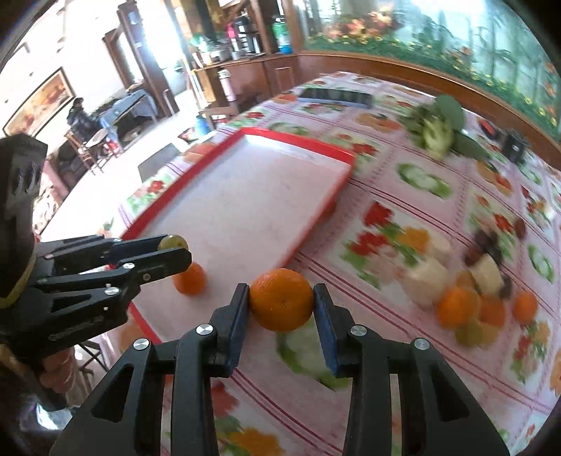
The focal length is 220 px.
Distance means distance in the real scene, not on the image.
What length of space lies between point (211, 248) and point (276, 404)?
0.560 ft

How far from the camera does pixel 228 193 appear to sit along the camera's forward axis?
27.6 cm

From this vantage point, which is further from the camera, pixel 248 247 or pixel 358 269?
pixel 248 247

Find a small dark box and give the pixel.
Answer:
(515, 145)

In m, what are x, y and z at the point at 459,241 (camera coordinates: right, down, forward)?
(0.200, 0.009, 0.177)

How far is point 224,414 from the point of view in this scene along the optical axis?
0.428ft

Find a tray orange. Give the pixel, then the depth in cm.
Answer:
[191, 278], 18.3 cm

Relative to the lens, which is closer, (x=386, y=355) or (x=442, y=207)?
(x=386, y=355)

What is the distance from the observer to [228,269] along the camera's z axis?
211 mm

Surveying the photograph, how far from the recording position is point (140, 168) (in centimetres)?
98.7

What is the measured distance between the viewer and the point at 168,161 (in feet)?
3.080

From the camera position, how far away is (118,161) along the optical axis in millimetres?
2422

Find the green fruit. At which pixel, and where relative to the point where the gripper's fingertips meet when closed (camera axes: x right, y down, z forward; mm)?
(172, 241), offset (-80, -31, 18)

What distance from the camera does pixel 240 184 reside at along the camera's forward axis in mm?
282

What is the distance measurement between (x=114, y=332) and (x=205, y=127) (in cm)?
178.6

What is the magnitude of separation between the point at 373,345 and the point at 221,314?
0.213 feet

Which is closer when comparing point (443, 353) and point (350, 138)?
point (443, 353)

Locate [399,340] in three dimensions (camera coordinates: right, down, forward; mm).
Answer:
(102, 90, 145)

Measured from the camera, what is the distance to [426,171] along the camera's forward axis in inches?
9.48

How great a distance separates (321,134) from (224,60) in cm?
157.1
